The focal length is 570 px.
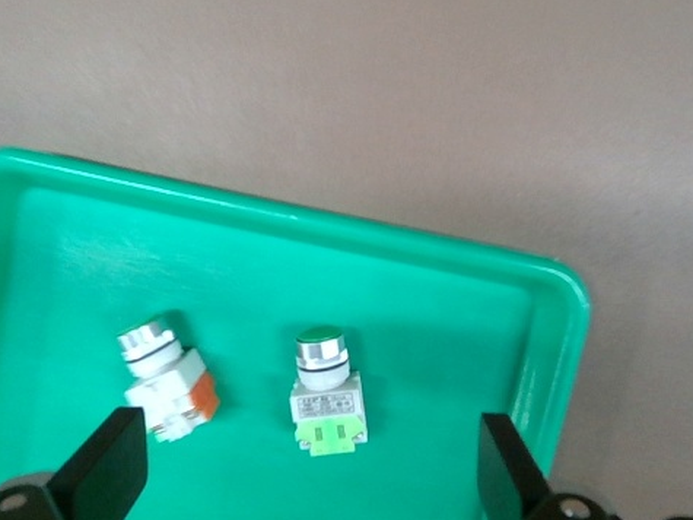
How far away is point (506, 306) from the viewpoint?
32.0cm

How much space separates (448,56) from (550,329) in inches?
6.23

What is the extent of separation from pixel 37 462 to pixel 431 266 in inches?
10.21

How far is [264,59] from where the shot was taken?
299 millimetres

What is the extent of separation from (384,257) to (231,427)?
0.439 ft

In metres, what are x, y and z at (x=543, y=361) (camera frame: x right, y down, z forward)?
(0.109, 0.056, 0.314)

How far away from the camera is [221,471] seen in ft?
1.11

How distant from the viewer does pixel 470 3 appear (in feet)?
0.96

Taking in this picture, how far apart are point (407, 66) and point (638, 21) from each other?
126 mm

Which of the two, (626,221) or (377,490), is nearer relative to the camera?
(626,221)

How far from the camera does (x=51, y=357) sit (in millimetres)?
329

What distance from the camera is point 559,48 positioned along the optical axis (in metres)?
0.30

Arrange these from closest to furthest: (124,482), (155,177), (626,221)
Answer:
(124,482) < (155,177) < (626,221)

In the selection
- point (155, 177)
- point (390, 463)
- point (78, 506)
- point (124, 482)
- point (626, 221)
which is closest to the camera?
point (78, 506)

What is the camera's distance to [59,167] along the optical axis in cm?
28.6

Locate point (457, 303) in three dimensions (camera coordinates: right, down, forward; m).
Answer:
(0.062, 0.024, 0.320)

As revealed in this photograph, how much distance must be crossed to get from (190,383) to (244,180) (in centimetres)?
11.2

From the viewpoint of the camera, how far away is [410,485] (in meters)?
0.34

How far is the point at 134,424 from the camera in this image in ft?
0.48

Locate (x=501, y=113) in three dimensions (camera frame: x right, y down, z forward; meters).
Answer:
(0.084, -0.080, 0.303)

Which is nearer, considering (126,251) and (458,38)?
(458,38)

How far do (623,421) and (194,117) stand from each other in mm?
299
